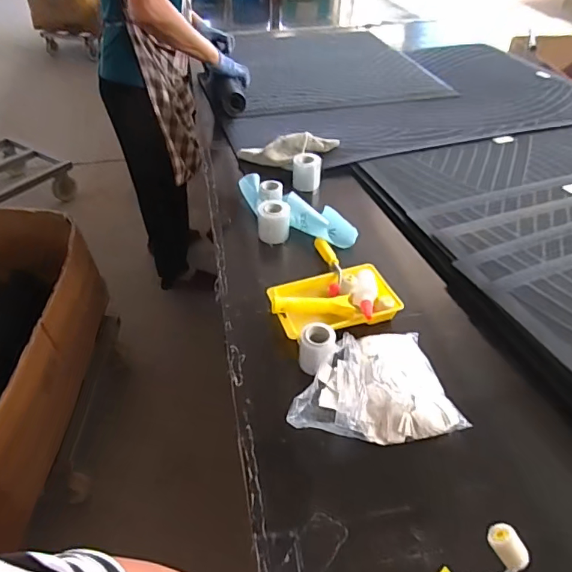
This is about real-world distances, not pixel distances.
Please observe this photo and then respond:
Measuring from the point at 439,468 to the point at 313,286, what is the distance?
352 mm

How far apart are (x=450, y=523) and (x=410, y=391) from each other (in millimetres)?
164

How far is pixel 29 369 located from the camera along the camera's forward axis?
3.529 ft

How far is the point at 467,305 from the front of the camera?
83.9cm

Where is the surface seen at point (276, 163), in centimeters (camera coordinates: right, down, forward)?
(-2.5, -30.8, 115.1)

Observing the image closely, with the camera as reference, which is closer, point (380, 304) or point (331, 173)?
point (380, 304)

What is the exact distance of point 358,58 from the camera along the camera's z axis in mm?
1924

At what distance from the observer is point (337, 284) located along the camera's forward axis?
818 millimetres

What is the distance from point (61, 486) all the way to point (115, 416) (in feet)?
1.064

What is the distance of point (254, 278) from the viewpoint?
33.74 inches

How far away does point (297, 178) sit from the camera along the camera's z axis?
1.095 metres

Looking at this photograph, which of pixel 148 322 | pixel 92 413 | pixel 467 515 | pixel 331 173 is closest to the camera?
pixel 467 515

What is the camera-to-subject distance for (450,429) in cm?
62.8

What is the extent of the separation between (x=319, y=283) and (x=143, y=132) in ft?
4.319

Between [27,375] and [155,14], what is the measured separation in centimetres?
99.0

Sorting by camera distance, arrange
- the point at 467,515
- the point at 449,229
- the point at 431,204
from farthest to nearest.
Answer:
the point at 431,204, the point at 449,229, the point at 467,515

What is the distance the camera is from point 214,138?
162.2 centimetres

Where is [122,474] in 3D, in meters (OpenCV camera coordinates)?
(-0.550, 0.637, 1.539)

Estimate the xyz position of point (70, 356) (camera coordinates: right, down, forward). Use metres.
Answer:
(-0.612, 0.201, 1.287)

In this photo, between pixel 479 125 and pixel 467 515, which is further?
pixel 479 125

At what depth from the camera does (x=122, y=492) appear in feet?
4.987

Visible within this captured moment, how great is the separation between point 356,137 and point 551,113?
25.04 inches

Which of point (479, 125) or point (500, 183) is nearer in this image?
point (500, 183)
